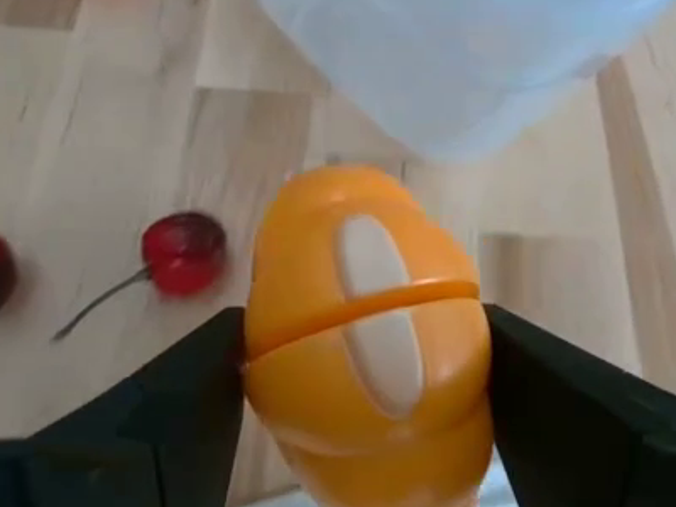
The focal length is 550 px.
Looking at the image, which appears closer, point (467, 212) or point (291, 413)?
point (291, 413)

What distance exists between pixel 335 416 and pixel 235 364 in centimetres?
1.9

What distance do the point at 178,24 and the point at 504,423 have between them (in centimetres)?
16.2

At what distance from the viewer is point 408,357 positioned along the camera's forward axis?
0.266 ft

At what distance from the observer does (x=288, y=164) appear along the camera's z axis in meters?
0.17

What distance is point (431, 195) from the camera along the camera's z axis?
168 millimetres

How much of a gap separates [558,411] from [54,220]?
14.0 cm

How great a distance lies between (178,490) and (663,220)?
6.42 inches

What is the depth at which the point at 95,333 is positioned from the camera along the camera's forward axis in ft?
0.48

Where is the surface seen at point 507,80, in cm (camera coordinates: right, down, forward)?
(3.4, -3.5, 11.0)

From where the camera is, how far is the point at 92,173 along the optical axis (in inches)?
6.34

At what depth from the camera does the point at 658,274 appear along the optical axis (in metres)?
0.17

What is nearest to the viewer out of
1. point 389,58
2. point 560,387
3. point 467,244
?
point 560,387

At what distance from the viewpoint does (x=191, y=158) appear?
16.6 cm

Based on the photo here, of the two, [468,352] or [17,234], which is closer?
[468,352]

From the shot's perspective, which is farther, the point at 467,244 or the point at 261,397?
the point at 467,244

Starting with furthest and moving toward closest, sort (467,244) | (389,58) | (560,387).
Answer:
(467,244), (389,58), (560,387)

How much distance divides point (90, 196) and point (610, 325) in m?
0.15

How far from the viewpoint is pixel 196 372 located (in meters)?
0.08

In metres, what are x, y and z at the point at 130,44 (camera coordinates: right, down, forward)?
(-0.069, -0.070, 0.178)

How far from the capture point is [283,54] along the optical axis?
7.17 inches

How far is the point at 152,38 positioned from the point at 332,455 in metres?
0.15

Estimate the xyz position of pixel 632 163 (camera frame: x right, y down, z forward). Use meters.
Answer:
(0.094, -0.029, 0.178)
